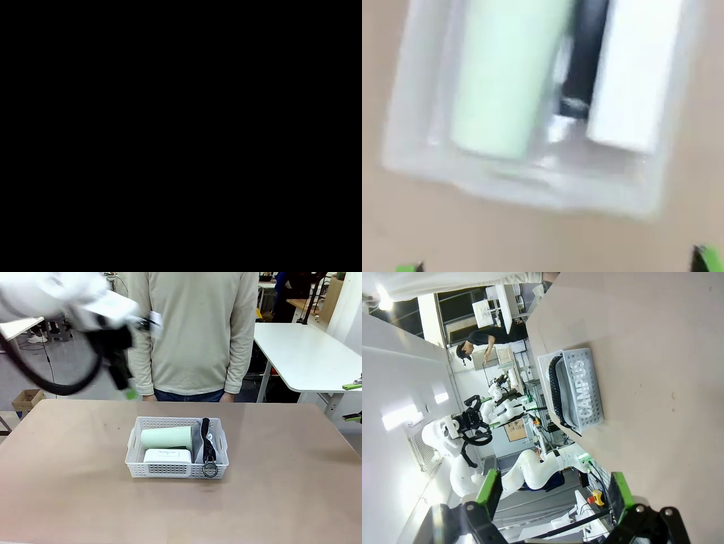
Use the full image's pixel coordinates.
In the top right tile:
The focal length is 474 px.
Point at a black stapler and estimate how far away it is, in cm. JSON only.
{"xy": [588, 46], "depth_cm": 35.5}
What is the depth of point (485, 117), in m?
0.366
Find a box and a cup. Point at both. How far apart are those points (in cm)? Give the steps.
Box: at (638, 60), depth ≈ 33.6 cm
Cup: at (508, 46), depth ≈ 34.7 cm
Offset in the image plane ≈ 9.5 cm
Depth offset = 34.7 - 33.6 = 1.1 cm
Total distance = √(offset in the image plane² + depth offset²) = √(9.5² + 1.1²) = 9.6 cm
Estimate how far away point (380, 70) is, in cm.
43.3
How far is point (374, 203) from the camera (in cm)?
44.3
